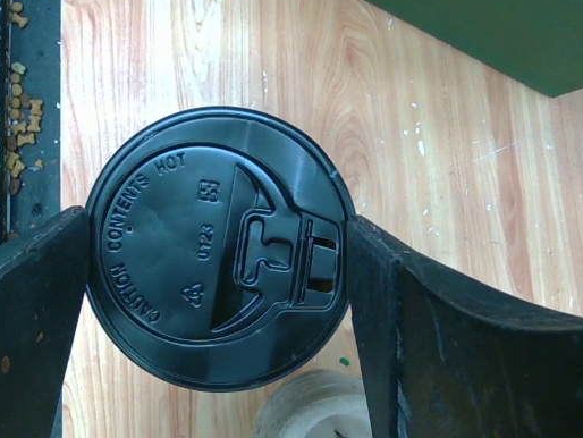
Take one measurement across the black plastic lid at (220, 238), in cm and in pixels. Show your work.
Actual size ≈ 8.1 cm
Endpoints: (220, 108), (220, 390)
Size in pixels = 390 - 108 = 282 px
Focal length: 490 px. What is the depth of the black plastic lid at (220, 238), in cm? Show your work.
Distance = focal length * actual size / size in pixels = 490 * 8.1 / 282 = 14.1 cm
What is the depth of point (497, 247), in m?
0.29
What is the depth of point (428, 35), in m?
0.30
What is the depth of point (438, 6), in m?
0.27
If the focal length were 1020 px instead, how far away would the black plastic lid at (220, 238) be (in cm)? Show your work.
Distance = focal length * actual size / size in pixels = 1020 * 8.1 / 282 = 29.3 cm
